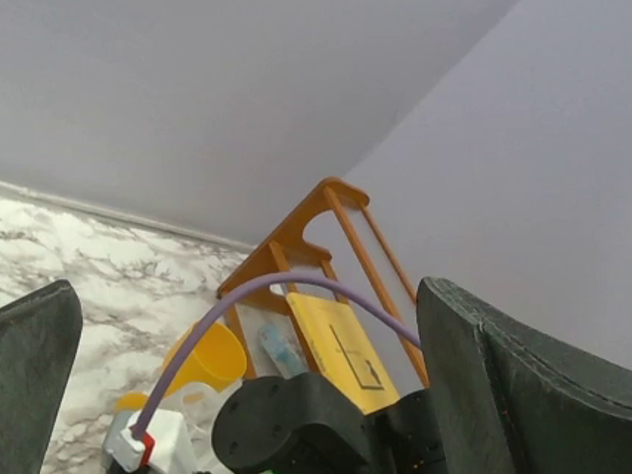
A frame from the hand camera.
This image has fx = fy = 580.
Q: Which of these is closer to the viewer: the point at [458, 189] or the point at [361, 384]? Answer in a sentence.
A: Between the point at [458, 189] and the point at [361, 384], the one that comes first in depth is the point at [361, 384].
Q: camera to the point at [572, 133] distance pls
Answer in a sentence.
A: Judging by eye, the point at [572, 133] is 92.2 centimetres from the camera.
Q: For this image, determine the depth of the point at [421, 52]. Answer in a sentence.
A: The camera sees the point at [421, 52] at a depth of 101.8 centimetres.
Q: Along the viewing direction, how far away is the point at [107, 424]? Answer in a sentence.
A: The point at [107, 424] is at a depth of 69.2 centimetres.
